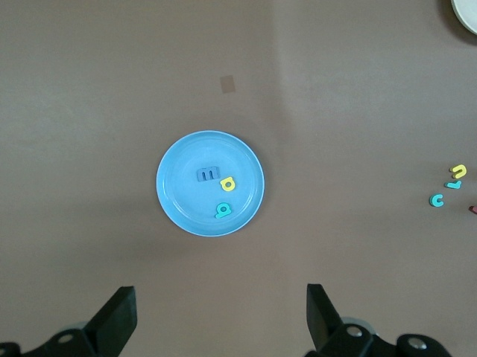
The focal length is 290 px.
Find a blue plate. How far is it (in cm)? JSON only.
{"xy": [211, 181], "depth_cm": 54.9}
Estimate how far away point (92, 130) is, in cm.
53.8
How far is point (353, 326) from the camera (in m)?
0.10
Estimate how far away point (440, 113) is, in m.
0.54
